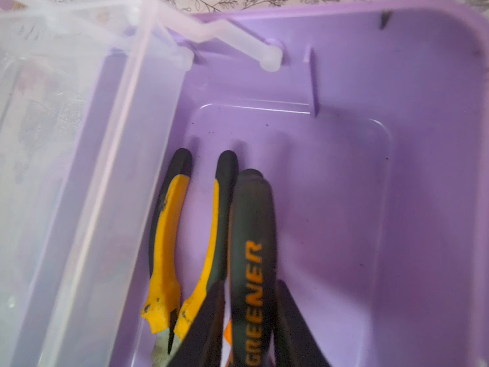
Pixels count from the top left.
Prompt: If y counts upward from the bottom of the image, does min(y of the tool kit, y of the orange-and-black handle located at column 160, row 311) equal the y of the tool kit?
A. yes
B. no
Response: B. no

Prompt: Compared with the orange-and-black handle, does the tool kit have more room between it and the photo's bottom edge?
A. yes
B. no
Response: A. yes

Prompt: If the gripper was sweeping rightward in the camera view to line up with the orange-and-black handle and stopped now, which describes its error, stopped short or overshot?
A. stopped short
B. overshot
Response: B. overshot

